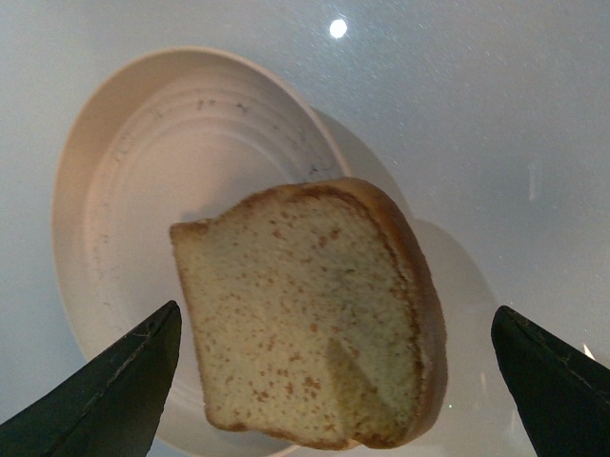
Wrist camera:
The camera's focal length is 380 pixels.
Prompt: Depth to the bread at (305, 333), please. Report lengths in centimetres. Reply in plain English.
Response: Relative to the camera, the bread at (305, 333) sits at a depth of 14.6 cm.

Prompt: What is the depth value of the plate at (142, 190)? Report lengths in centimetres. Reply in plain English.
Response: Along the camera's viewing axis, the plate at (142, 190) is 23.4 cm out.

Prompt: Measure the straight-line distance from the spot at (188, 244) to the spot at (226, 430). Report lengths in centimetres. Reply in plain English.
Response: Taking depth into account, the spot at (188, 244) and the spot at (226, 430) are 9.5 cm apart.

